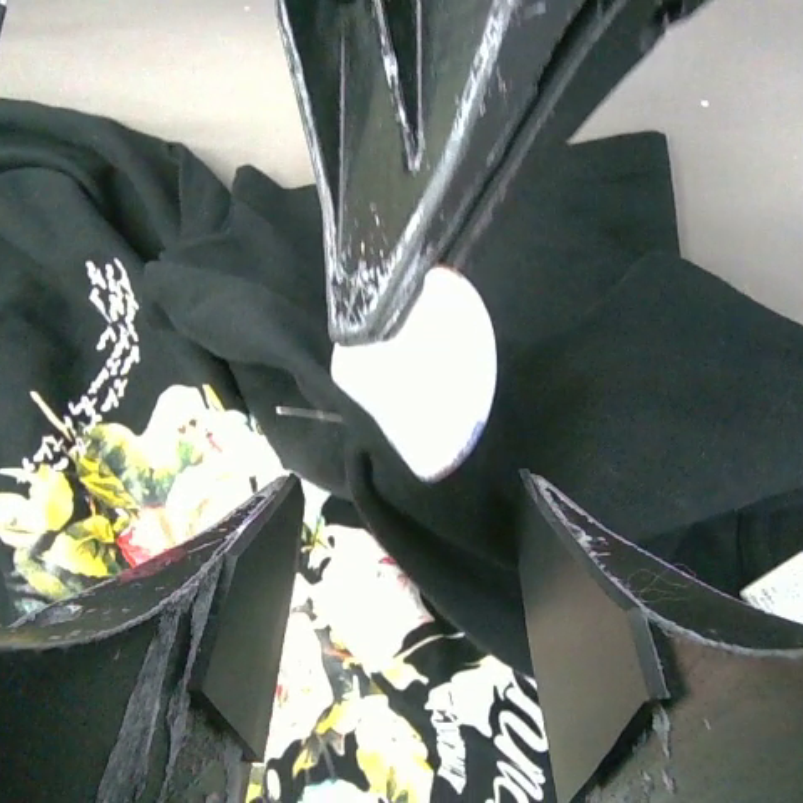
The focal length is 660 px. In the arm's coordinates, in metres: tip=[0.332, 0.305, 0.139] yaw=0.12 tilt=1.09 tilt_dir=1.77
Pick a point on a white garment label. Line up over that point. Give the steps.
White garment label: at (797, 593)
Going straight down, the gripper lands at: (451, 517)
Error right in the image ≈ 0.121 m
Error up in the image ≈ -0.027 m
Image right, in the arm's axes = (cos(yaw), sin(yaw)) = (cos(0.12), sin(0.12)) = (0.993, 0.120)
Image up, in the arm's axes = (-sin(yaw), cos(yaw)) = (-0.120, 0.993)
Move = error right × image right + error up × image up = 0.121 × (0.993, 0.120) + (-0.027) × (-0.120, 0.993) = (0.123, -0.012) m
Target = tip + move = (0.332, 0.305) + (0.123, -0.012) = (0.455, 0.293) m
Distance to move = √(0.123² + (-0.012)²) = 0.124 m
Lined up before moving (within 0.02 m)? 0.124 ≥ 0.02, so no
